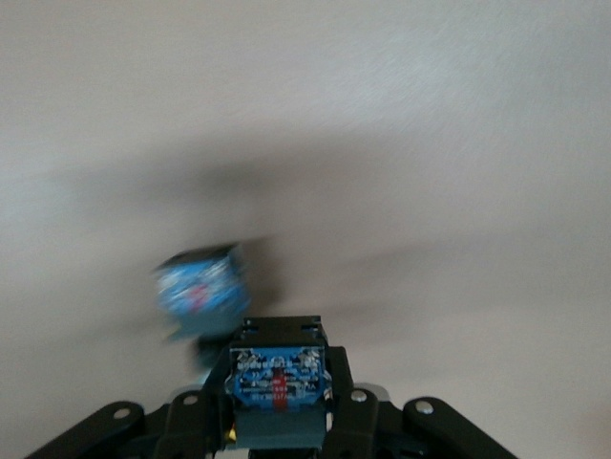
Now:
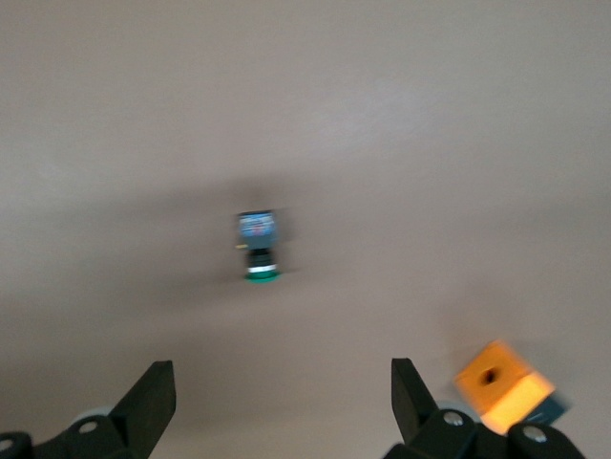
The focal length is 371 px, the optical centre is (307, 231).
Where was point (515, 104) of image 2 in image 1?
out of view
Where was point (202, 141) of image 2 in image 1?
[75, 112]
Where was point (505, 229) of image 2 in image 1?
out of view
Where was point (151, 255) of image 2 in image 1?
[27, 340]
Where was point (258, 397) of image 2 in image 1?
out of view
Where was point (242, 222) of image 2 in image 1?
[168, 283]
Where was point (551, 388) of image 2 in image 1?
out of view
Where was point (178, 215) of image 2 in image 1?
[58, 266]
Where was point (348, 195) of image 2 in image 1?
[395, 201]
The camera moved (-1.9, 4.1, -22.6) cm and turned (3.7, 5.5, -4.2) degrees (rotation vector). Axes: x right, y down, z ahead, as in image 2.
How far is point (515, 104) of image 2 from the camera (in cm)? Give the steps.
Match in image 1: out of view, so can't triangulate
Estimated depth ≈ 40.7 cm
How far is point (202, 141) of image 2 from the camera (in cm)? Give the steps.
Match in image 1: (75, 112)
Lens distortion: small
Corrected for the turn = (75, 112) rotated by (-3.7, -5.5, 4.2) degrees = (37, 112)
Parallax in x = 37 − 202 = -165 px
Pixels from centre = 37 − 307 = -270 px
Depth = (focal length × move right − pixels from centre × move ahead) ÷ parallax = (371 × (-1.9) − (-270) × (-22.6)) ÷ (-165) = (-704.9 − 6102) ÷ (-165) = -6806.9 ÷ (-165) = 41.3 cm
